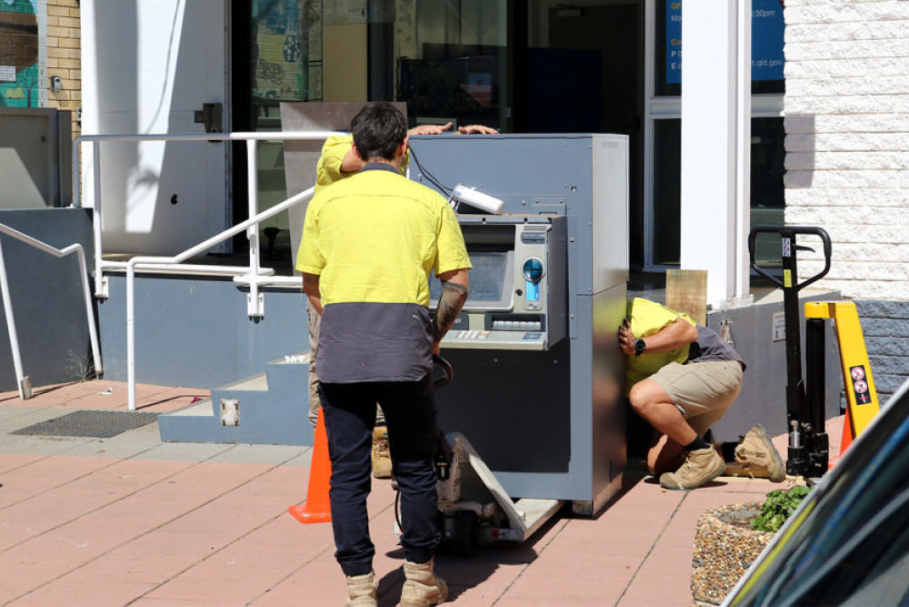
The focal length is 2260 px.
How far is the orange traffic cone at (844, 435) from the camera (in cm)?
1048.7
